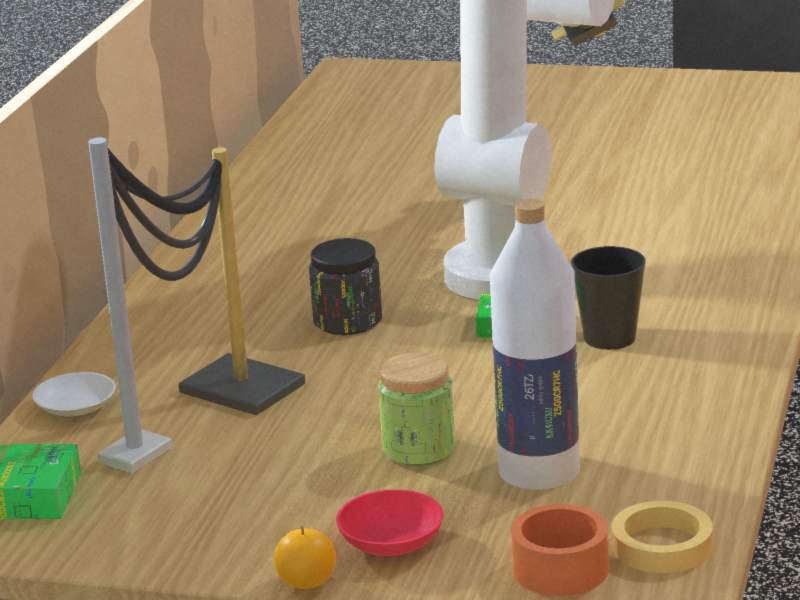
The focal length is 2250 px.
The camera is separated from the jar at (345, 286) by 2.74 m.
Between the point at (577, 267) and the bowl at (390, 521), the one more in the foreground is the bowl at (390, 521).
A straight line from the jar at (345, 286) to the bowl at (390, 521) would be 0.47 m long.
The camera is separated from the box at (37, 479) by 2.41 m.
